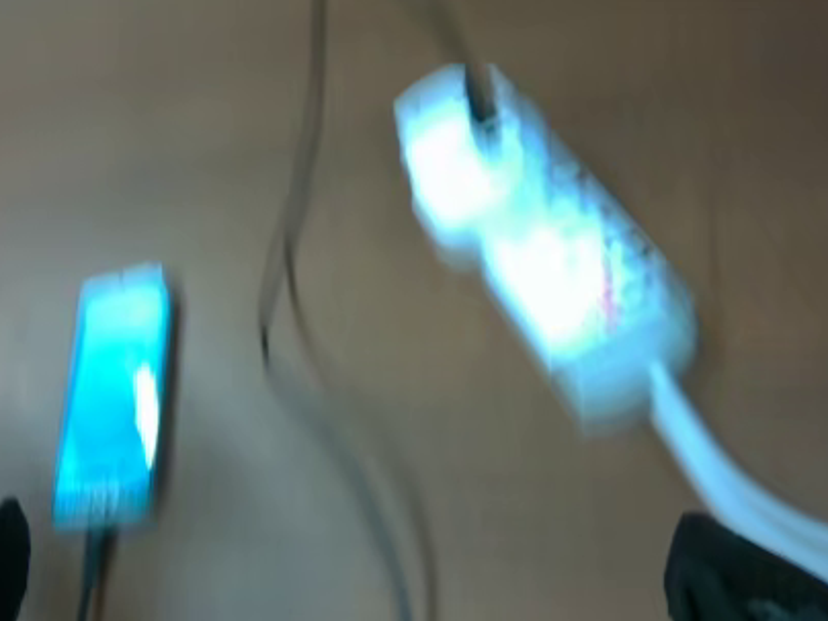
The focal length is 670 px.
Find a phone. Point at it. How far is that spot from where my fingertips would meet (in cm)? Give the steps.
Where the fingertips would meet: pixel (346, 543), depth ~ 9.5 cm
Phone: pixel (123, 345), depth ~ 41.7 cm
Ahead = object depth - fingertip depth = 41.7 - 9.5 = 32.2 cm
Right of the fingertips ~ -14.0 cm
Down from the fingertips ~ -0.6 cm
Total distance = sqrt(ahead**2 + right**2 + down**2) = sqrt(32.2**2 + (-14.0)**2 + (-0.6)**2) = 35.1 cm
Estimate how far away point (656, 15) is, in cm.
41.2
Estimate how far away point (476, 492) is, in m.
0.316
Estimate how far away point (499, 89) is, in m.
0.425
